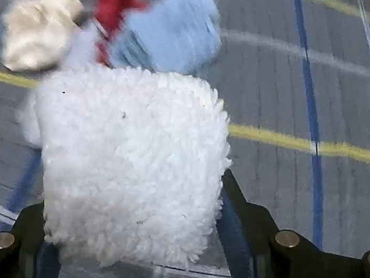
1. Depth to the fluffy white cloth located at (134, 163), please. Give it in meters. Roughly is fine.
0.09 meters
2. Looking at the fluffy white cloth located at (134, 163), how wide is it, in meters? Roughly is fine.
0.06 meters
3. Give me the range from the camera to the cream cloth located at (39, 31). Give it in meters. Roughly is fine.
0.27 meters
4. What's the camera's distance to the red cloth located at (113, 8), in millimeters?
264 millimeters
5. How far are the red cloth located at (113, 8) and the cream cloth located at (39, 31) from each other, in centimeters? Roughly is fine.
7 centimeters
